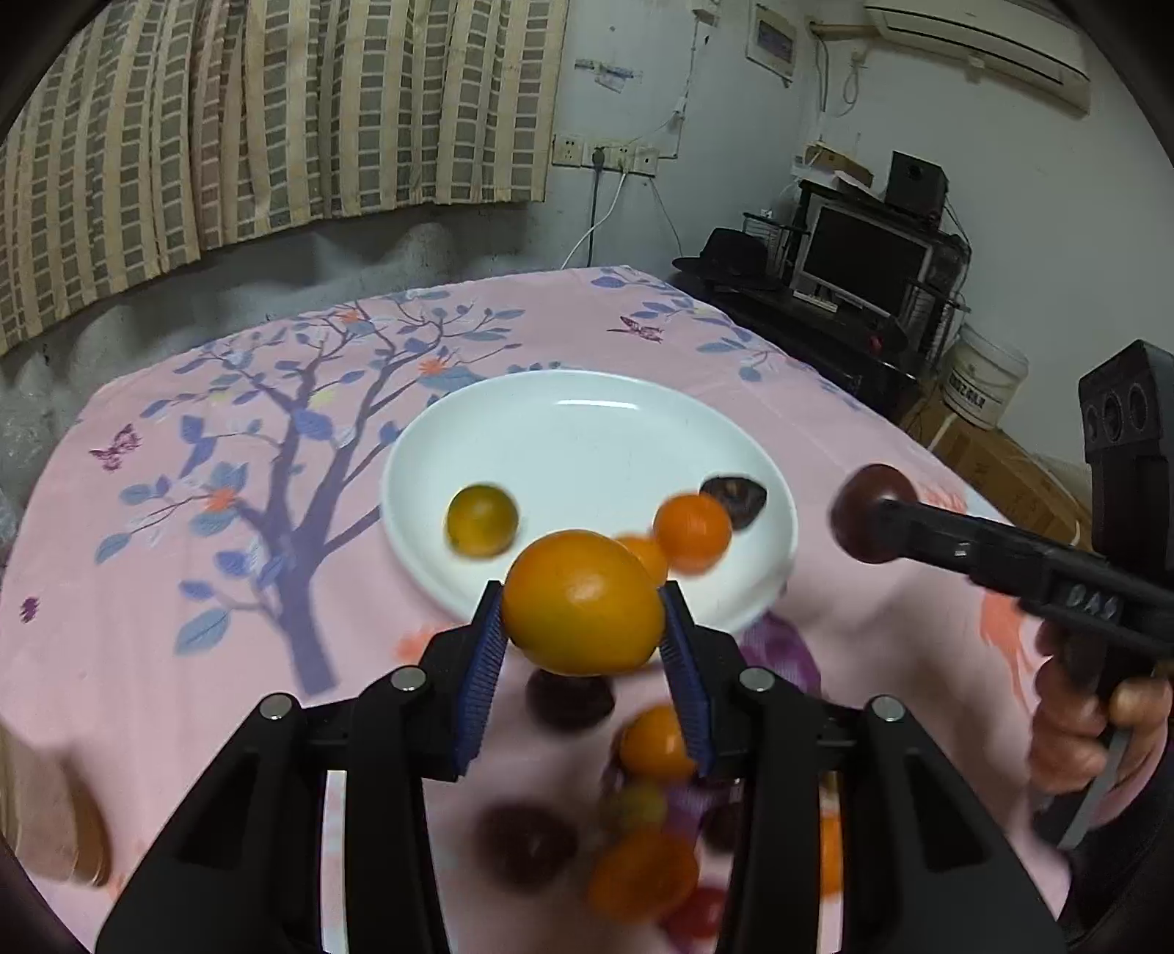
(1) Could you tell me the width of the orange at (580,604)?
Solution: Just about 3.9 cm.
(2) Which one's nearer, the monitor at (870,263) or the orange at (580,604)?
Solution: The orange is in front.
(3) In three-dimensional space, how far apart are the orange at (580,604) and the monitor at (870,263)?
Solution: My estimate is 153.9 cm.
